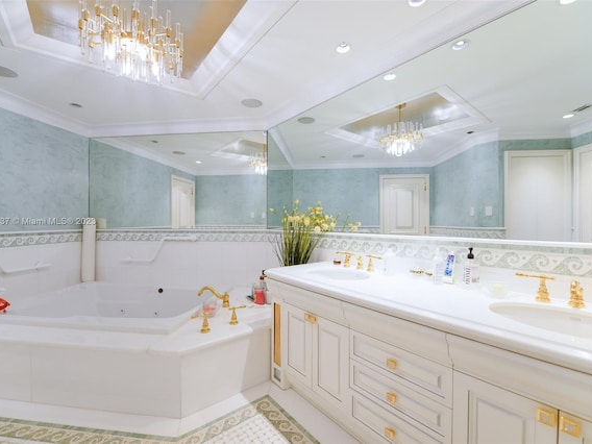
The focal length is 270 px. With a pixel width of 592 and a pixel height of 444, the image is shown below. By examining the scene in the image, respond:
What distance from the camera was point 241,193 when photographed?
2.97 m

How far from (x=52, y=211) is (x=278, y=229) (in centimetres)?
227

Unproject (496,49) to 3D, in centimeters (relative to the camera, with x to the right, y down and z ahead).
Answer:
(97, -84, 129)

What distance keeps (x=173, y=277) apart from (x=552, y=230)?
10.4ft

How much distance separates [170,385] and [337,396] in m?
0.97

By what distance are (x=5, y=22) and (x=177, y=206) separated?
1.80 metres

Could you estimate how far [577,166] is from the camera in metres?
1.08

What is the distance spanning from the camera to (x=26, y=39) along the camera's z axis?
64.8 inches

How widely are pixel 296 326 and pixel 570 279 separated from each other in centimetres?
133

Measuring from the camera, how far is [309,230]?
7.30 ft

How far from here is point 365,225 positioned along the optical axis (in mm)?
1970

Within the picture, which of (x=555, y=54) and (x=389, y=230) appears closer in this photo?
(x=555, y=54)

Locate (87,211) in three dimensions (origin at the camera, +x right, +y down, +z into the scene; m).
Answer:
(-2.40, -0.13, 3.05)

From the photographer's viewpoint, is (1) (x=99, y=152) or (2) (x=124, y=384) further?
(1) (x=99, y=152)

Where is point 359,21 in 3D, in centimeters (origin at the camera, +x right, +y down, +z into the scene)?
(34, -108, 143)

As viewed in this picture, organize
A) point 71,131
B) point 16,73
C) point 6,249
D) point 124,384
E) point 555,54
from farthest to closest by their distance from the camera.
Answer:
1. point 71,131
2. point 6,249
3. point 16,73
4. point 124,384
5. point 555,54

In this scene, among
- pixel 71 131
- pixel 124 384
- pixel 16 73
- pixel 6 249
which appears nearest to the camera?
pixel 124 384

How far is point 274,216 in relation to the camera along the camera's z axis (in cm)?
278

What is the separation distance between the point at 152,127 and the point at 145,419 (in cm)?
267

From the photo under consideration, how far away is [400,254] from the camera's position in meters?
1.72

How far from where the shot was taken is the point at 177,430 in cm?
147

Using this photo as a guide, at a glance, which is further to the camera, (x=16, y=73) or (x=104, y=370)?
(x=16, y=73)

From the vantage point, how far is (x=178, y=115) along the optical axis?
267 cm
